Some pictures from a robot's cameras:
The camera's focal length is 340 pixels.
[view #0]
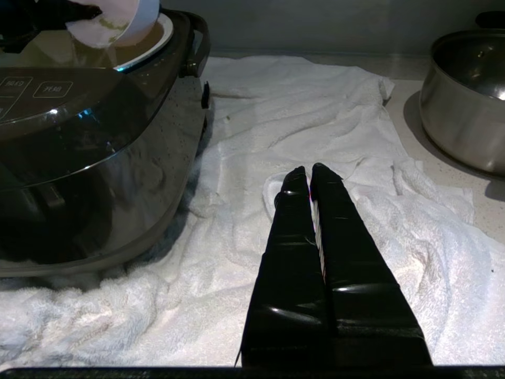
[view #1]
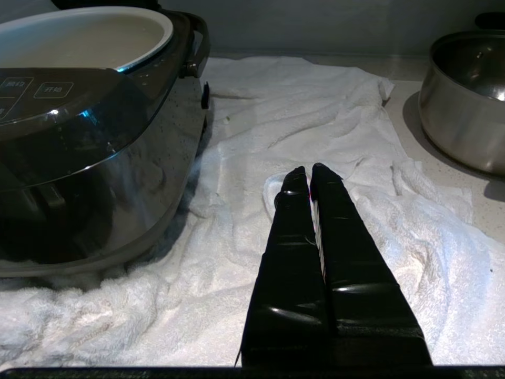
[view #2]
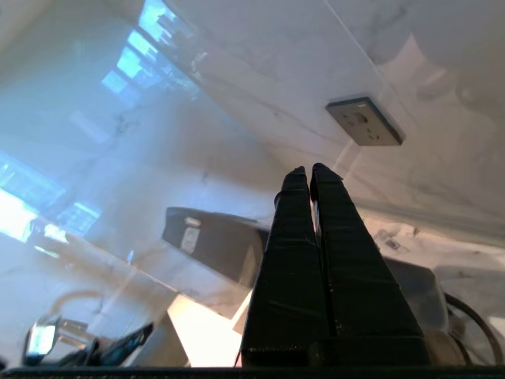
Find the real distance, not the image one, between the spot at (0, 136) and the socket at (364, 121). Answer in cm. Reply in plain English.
Straight-line distance, the spot at (0, 136) to the socket at (364, 121): 66.6 cm.
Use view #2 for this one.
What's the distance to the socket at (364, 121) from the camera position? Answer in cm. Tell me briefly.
The socket at (364, 121) sits 43.8 cm from the camera.
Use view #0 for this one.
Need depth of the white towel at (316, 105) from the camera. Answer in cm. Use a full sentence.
The range from the camera to the white towel at (316, 105) is 52.5 cm.
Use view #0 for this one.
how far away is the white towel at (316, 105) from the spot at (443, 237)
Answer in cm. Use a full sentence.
The segment joining the spot at (443, 237) and the white towel at (316, 105) has a length of 29.3 cm.
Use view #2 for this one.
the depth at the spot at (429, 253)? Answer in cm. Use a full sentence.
From the lens, the spot at (429, 253) is about 57.5 cm away.
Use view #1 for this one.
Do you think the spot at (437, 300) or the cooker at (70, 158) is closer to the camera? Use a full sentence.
In the depth comparison of the spot at (437, 300) and the cooker at (70, 158), the closer one is the cooker at (70, 158).
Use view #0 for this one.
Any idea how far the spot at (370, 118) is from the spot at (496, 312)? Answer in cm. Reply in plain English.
Straight-line distance, the spot at (370, 118) to the spot at (496, 312): 31.1 cm.
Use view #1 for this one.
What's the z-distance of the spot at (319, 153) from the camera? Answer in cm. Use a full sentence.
The distance between the lens and the spot at (319, 153) is 45.6 cm.
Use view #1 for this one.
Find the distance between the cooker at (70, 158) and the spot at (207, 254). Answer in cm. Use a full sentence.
The Euclidean distance from the cooker at (70, 158) to the spot at (207, 254) measures 16.3 cm.
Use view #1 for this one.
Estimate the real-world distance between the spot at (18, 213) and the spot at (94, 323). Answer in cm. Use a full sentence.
The spot at (94, 323) lies at a distance from the spot at (18, 213) of about 11.8 cm.
